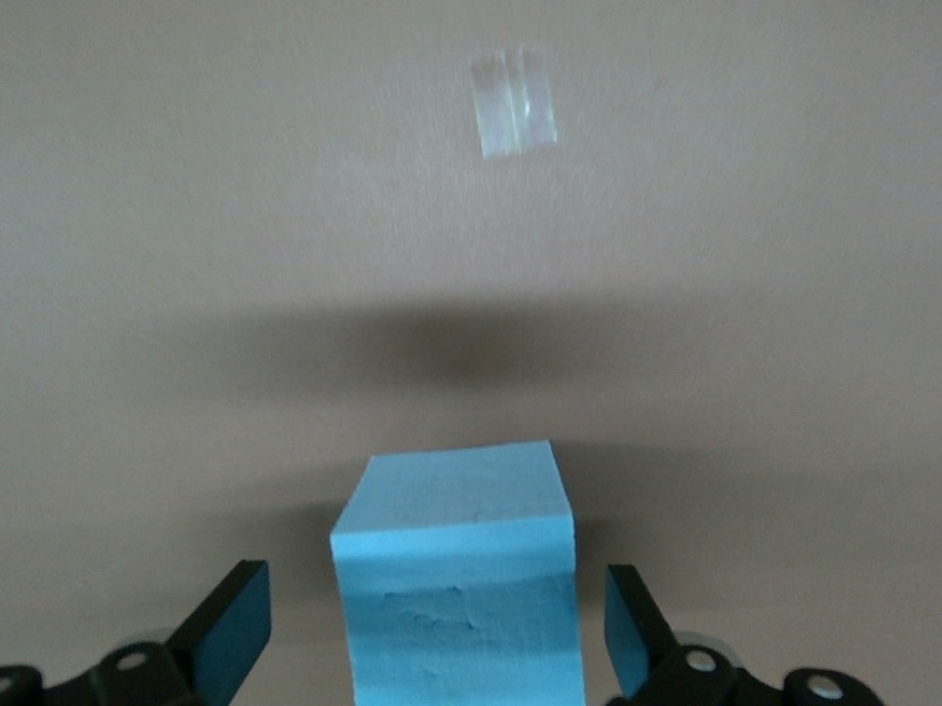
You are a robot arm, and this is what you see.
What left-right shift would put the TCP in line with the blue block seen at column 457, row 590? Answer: 0.006 m to the right.
